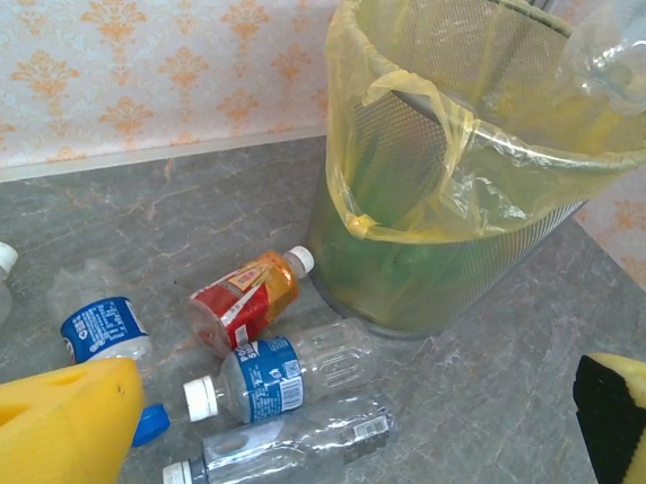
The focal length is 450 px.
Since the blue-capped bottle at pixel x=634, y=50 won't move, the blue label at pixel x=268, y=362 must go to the right in the image to meet it.
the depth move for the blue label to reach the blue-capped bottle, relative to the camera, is closer
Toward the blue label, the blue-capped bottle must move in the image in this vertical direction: down.
